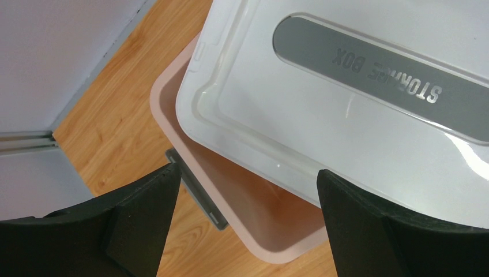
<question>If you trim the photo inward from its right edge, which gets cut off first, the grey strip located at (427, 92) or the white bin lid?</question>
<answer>The grey strip</answer>
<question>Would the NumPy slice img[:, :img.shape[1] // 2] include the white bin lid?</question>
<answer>No</answer>
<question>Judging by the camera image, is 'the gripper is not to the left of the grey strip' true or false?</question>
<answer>False</answer>
